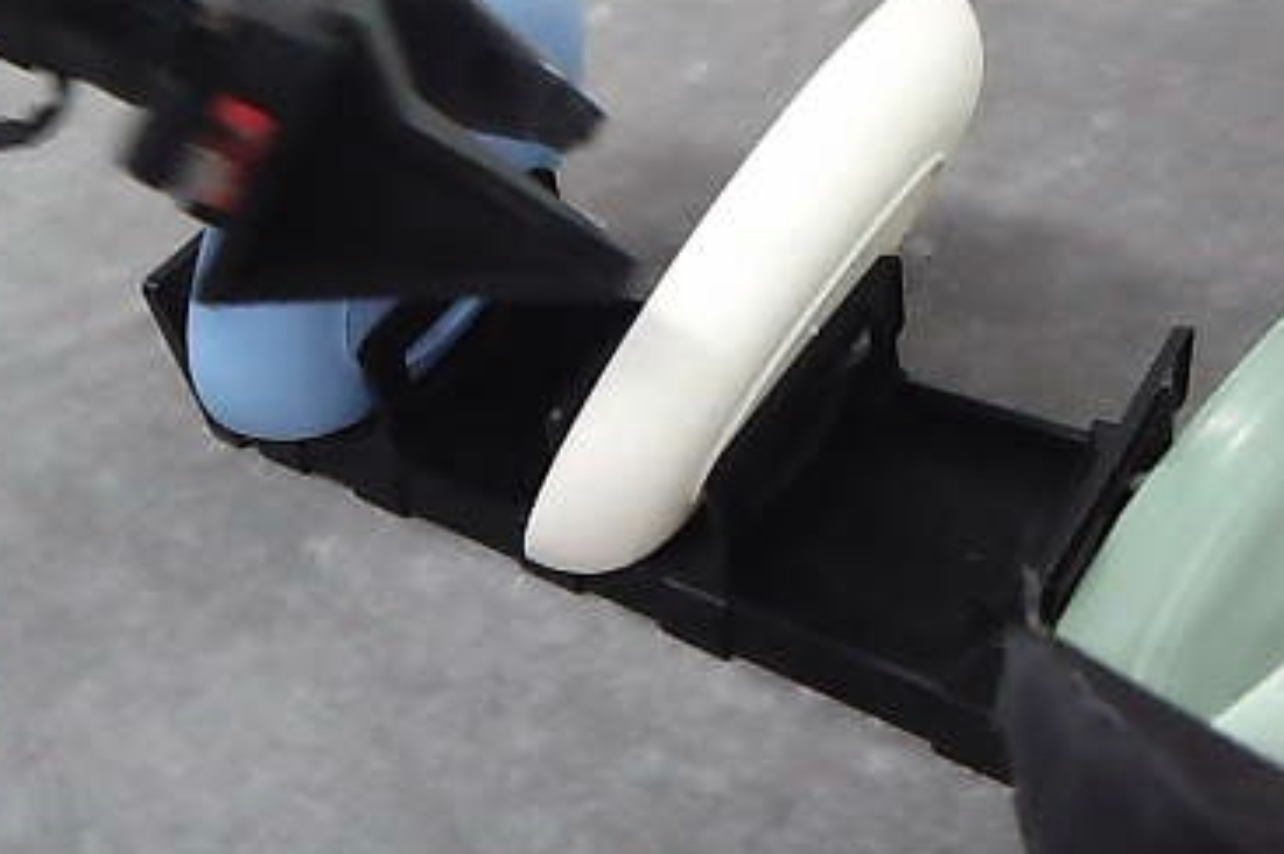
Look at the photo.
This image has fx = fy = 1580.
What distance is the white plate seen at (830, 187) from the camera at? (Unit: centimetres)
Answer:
The camera is 36 centimetres from the white plate seen at (830, 187).
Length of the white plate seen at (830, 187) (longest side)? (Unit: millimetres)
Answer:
I'd guess 174 millimetres.
